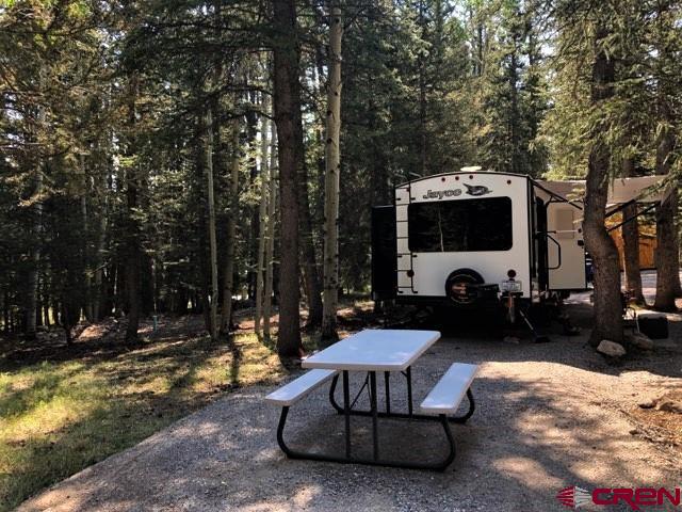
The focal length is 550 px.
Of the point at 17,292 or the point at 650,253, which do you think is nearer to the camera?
the point at 17,292

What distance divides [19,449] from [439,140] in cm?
1553

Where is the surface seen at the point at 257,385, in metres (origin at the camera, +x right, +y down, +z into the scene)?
(-1.05, 1.63, 6.86)

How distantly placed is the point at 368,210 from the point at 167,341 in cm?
753

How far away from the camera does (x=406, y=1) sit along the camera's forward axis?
13.4 meters

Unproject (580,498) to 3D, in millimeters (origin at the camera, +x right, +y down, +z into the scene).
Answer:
(1451, 1470, 3307)

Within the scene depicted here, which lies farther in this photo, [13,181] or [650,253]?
[650,253]

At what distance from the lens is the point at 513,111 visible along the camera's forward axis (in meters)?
24.5

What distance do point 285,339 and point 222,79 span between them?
208 inches

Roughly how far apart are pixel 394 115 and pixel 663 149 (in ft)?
28.0

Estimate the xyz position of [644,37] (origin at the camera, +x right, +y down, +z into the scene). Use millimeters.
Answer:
(3810, -2739, 6852)

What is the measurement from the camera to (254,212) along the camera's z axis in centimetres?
2234

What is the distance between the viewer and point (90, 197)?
15.3 m

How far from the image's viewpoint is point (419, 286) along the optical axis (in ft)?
32.1

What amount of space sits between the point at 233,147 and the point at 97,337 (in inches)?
312

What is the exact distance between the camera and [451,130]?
60.4 ft

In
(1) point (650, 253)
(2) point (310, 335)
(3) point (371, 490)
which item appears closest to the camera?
(3) point (371, 490)

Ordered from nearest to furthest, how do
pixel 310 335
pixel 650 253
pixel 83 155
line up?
pixel 83 155 < pixel 310 335 < pixel 650 253

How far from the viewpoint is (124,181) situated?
13742mm

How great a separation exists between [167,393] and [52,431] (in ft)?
5.14

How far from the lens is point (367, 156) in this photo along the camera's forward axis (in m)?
17.2

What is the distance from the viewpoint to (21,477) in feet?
14.2

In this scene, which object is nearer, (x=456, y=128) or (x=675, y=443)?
(x=675, y=443)
